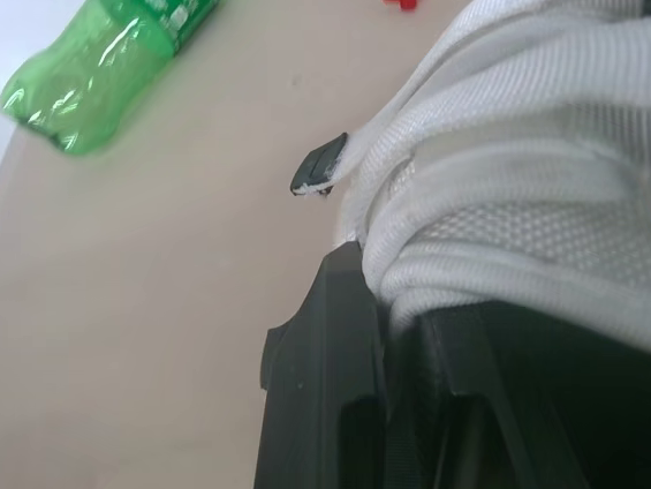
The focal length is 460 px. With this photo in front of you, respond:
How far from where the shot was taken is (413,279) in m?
0.065

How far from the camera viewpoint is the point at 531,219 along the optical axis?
2.38 inches

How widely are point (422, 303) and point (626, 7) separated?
0.052m

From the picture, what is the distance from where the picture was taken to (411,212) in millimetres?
66

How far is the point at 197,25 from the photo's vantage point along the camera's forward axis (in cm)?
32.5

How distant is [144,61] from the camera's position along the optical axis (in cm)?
28.9

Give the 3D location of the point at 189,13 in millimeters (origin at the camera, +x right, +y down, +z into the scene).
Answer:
(-87, -148, 289)

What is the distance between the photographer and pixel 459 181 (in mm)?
62

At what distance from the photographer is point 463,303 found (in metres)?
0.063

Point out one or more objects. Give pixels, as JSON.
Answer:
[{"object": "mesh", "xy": [525, 164]}]

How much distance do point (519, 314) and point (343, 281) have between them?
25 mm

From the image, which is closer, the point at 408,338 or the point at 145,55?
the point at 408,338

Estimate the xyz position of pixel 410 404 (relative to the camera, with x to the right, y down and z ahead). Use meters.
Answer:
(0.012, 0.022, 0.063)

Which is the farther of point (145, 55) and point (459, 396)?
point (145, 55)

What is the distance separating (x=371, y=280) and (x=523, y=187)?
0.026 metres

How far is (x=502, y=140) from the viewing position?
6.1 cm

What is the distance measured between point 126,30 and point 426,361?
0.294m
